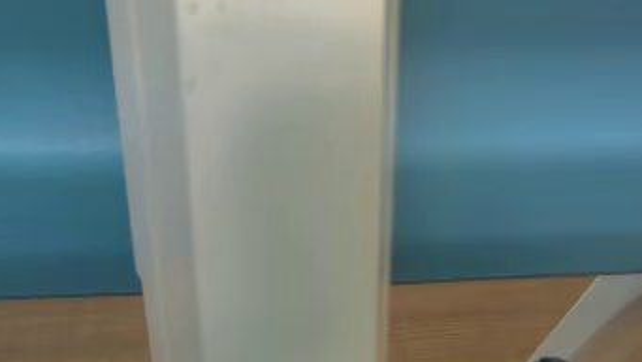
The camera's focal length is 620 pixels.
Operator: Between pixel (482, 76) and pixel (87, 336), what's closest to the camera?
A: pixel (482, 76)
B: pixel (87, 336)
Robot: A
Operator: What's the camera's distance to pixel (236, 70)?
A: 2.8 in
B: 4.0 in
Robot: A
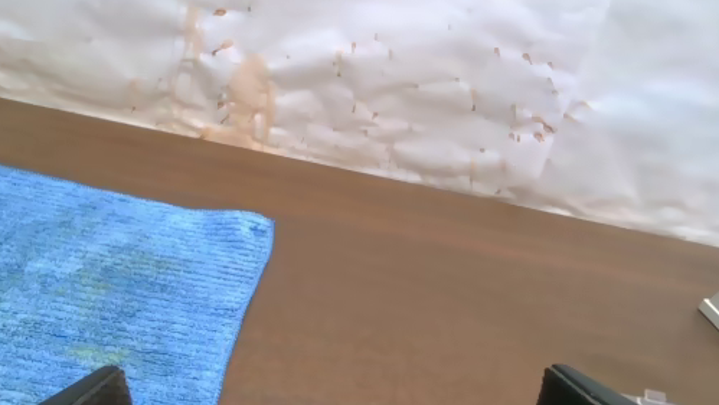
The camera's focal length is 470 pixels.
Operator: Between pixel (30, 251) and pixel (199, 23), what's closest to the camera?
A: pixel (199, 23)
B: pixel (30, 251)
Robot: B
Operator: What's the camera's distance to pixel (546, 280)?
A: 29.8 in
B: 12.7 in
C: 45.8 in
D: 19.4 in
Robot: D
